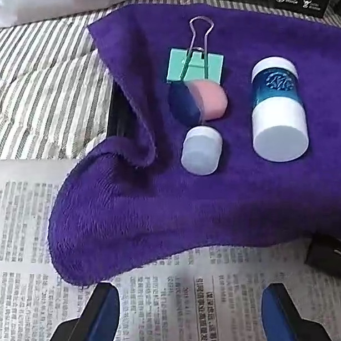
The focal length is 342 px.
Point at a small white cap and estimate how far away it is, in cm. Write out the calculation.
Position in the image: (202, 150)
Opposite edges: (196, 175), (206, 126)
Size in pixels = sqrt((206 - 196)^2 + (175 - 126)^2) = 50 px
Real size ≈ 3.0 cm
Depth = focal length * real size / size in pixels = 342 * 3.0 / 50 = 20.5 cm
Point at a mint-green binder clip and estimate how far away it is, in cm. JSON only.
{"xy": [196, 62], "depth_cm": 24.8}
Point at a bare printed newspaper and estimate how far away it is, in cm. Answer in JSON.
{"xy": [18, 241], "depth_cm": 17.8}
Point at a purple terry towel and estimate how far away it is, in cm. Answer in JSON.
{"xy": [307, 184], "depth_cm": 21.8}
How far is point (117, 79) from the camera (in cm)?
20.3
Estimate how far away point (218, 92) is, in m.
0.229
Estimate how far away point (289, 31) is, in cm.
28.6
